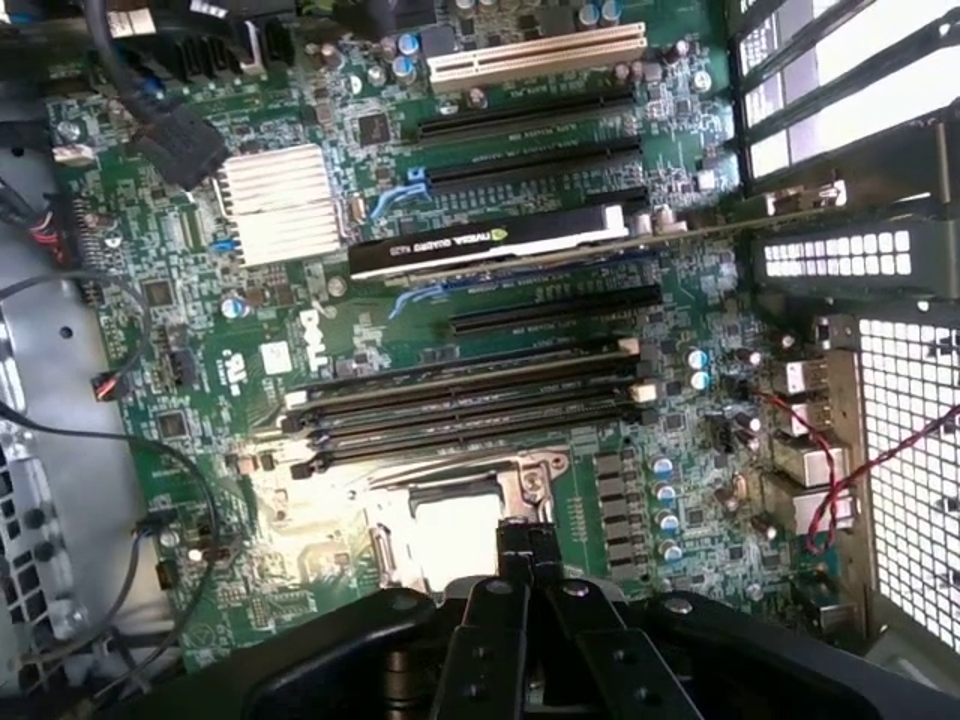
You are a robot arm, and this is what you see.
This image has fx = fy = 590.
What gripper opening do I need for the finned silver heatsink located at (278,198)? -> 4 cm.
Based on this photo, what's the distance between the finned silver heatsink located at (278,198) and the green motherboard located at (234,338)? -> 6 cm.
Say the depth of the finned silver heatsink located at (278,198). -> 24 cm.
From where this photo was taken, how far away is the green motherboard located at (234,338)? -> 26 cm.
